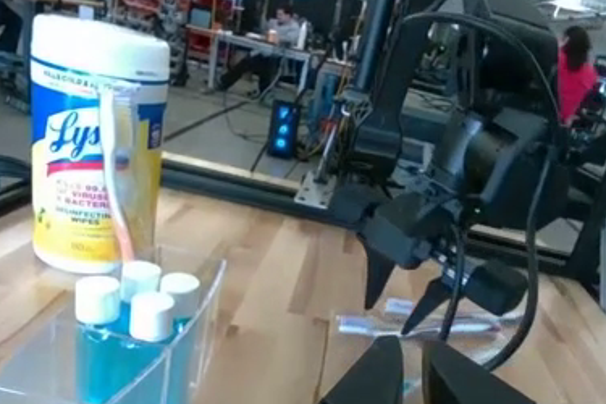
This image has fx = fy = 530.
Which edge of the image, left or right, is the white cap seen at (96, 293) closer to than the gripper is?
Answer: left
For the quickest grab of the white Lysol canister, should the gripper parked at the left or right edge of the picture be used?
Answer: left
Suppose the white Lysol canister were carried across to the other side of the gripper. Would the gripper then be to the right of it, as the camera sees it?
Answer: no
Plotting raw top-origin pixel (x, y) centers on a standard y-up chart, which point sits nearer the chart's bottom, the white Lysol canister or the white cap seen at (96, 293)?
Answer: the white Lysol canister
